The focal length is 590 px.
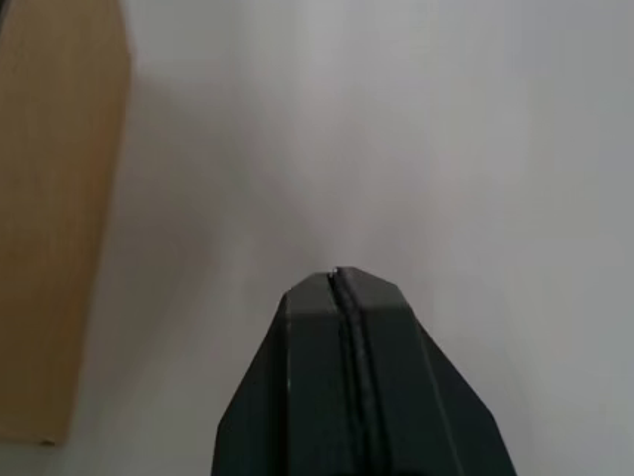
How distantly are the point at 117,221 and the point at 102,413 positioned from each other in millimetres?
40

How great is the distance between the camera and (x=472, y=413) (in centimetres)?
6.3

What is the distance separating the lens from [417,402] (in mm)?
60

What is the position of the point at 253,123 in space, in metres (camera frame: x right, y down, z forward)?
(-0.015, -0.026, 0.134)

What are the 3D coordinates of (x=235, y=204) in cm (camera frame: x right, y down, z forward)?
(-1.7, -0.7, 12.4)

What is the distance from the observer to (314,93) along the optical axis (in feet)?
0.457

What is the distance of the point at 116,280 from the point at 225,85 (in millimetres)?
54

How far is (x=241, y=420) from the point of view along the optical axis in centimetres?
6.3

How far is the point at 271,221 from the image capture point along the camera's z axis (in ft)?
0.403

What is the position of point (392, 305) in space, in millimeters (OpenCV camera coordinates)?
(9, 8, 73)

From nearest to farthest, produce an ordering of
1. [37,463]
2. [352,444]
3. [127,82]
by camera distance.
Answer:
[352,444], [37,463], [127,82]

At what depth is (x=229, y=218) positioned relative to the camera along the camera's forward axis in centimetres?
12.2

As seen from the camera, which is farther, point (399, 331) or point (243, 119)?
point (243, 119)

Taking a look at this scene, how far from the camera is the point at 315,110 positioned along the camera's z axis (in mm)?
137

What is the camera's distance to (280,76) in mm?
141

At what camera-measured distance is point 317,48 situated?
14.6cm

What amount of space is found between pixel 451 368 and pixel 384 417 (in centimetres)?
1.3

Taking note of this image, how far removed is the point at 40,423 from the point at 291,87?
90 millimetres

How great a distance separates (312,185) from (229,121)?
0.082ft

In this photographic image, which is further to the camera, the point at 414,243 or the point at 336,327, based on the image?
the point at 414,243

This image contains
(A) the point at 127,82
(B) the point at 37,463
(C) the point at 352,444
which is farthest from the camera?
(A) the point at 127,82

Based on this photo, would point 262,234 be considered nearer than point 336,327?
No

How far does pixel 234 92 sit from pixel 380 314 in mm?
84
